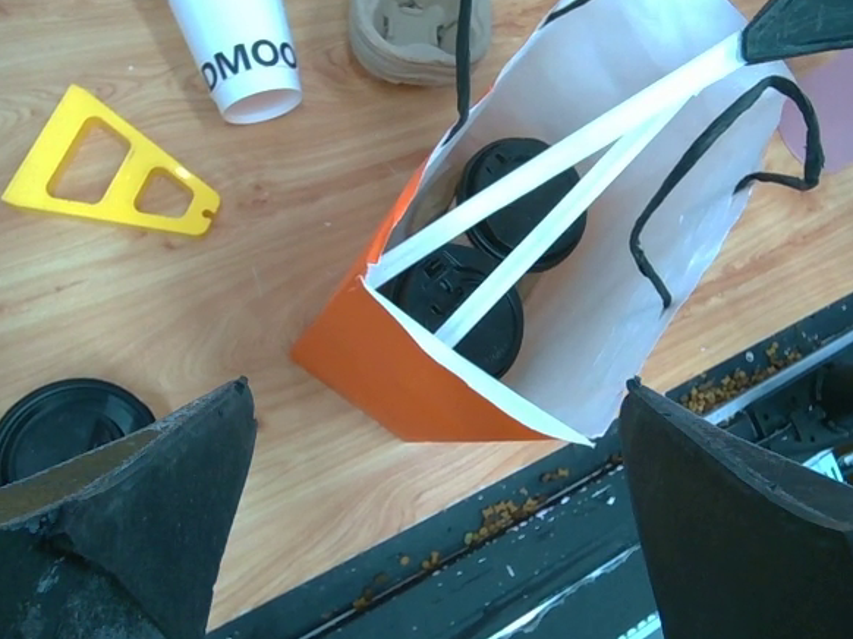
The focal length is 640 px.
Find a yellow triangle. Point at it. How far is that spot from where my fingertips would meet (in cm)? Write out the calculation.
Where the fingertips would meet: pixel (436, 395), depth ≈ 14.9 cm
Yellow triangle: pixel (82, 113), depth ≈ 43.6 cm
Forward = object depth − fingertip depth = 43.6 − 14.9 = 28.7 cm
Right of the fingertips ≈ -24.8 cm
Down from the fingertips ≈ -16.2 cm
Distance = √(forward² + right² + down²) = √(28.7² + (-24.8)² + (-16.2)²) = 41.2 cm
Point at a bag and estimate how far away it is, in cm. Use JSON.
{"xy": [630, 35], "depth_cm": 33.2}
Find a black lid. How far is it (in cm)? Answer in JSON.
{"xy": [79, 414], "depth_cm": 37.6}
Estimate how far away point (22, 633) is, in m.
0.066
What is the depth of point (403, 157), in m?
0.525
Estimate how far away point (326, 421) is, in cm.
46.5
